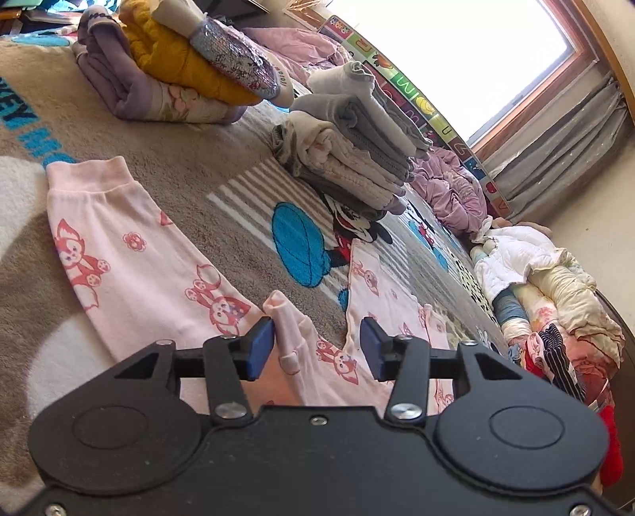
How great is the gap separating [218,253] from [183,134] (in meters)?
0.160

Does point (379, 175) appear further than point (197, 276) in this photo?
Yes

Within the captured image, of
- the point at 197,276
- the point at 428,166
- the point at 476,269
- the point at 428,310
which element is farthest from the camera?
the point at 428,166

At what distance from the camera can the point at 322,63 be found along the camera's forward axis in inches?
48.10

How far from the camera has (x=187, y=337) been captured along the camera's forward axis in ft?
0.489

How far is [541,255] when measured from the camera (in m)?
0.945

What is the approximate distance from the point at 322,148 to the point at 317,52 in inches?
46.97

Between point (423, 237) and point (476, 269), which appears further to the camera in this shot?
point (476, 269)

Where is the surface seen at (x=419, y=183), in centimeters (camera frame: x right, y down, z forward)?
(49.8, -35.9, 138.2)

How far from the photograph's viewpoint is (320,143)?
383 millimetres

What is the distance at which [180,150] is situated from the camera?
0.841 feet

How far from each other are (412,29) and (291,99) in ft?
5.247

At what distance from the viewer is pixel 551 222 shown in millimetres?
1666

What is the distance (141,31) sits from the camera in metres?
0.197

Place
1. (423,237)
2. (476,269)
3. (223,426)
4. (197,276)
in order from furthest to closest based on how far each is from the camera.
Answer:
(476,269), (423,237), (197,276), (223,426)

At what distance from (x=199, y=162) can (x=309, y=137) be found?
0.167m

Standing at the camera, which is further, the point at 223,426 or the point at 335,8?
the point at 335,8

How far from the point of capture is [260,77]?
288 mm

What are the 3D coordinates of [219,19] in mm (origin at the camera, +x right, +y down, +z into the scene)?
(-524, -1243, 1121)

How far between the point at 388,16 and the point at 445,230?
1.296 metres

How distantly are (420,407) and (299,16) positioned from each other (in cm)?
189.0

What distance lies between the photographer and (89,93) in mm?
195

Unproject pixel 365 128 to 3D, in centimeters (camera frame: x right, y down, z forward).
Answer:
(6.8, -18.8, 40.3)
